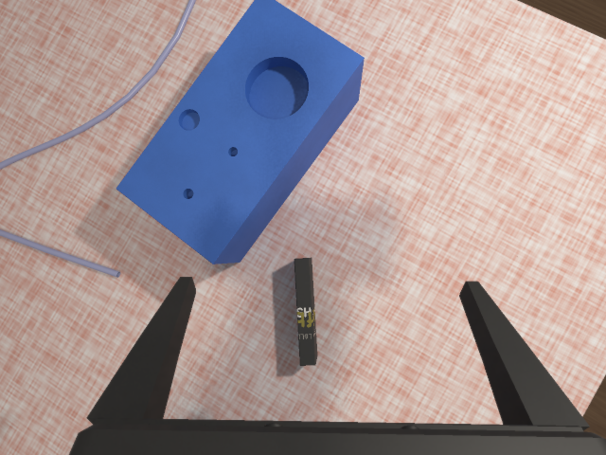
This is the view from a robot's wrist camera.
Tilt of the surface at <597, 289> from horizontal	0°
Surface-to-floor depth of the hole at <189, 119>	0.7 cm
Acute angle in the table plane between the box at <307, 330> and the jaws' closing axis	86°
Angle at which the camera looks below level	83°
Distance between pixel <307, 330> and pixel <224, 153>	16.2 cm
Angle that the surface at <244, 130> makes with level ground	0°
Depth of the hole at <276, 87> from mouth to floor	1.5 cm
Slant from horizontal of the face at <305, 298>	1°
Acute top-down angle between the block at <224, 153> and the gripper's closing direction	54°
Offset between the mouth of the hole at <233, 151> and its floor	0.8 cm
